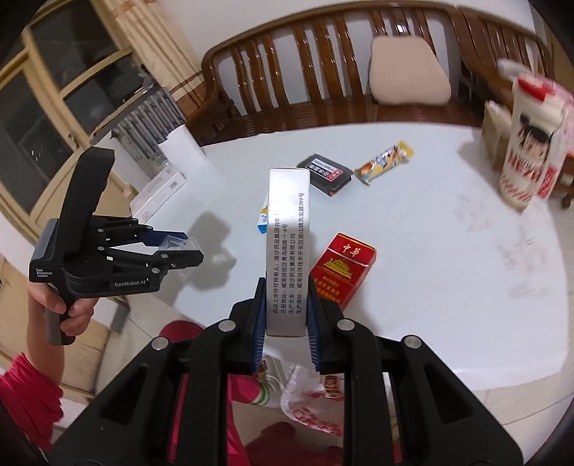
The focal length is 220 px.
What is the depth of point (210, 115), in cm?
123.7
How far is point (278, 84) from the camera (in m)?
1.161
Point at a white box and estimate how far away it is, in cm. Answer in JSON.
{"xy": [287, 209], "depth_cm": 10.0}
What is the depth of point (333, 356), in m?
0.065
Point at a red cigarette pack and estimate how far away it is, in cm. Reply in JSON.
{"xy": [343, 266], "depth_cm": 24.5}
